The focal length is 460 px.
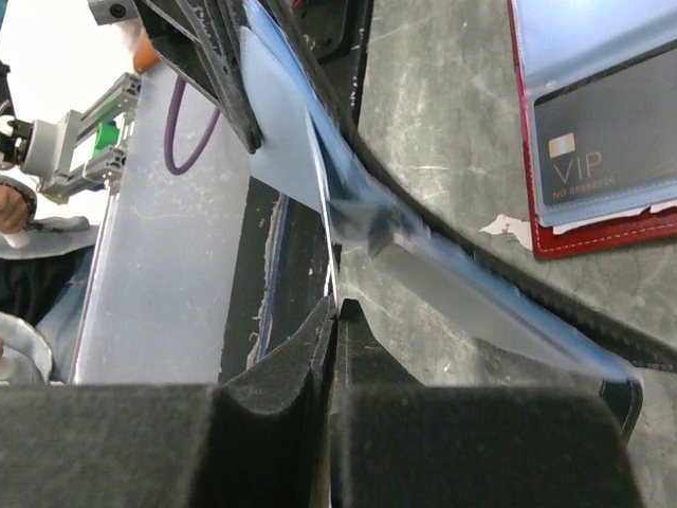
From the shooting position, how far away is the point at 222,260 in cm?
41.1

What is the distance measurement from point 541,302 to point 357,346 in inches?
1.74

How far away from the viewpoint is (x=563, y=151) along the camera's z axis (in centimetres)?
19.4

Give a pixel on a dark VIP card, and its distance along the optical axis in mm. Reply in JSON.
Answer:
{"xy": [652, 132], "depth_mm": 168}

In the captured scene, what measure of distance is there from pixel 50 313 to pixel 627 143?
1108mm

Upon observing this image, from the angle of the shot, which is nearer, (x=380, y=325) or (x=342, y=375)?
(x=342, y=375)

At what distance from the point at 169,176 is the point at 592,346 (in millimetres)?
533

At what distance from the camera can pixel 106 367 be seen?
23.03 inches

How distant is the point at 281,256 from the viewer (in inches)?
13.73

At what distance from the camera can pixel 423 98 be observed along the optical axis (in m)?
0.274

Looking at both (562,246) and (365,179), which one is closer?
(365,179)

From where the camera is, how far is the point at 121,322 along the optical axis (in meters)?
0.578

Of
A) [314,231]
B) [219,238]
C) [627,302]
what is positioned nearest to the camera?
[627,302]

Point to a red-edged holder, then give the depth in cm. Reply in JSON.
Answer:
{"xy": [640, 228], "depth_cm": 16.9}

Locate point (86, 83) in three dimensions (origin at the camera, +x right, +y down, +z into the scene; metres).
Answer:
(-1.147, -0.778, 2.117)

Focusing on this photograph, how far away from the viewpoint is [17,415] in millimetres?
33

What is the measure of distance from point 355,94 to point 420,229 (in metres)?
0.238

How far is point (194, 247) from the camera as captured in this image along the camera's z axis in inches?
18.19

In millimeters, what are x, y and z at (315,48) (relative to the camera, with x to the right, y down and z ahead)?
(-18, -162, 360)

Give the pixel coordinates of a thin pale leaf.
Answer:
(317, 191)
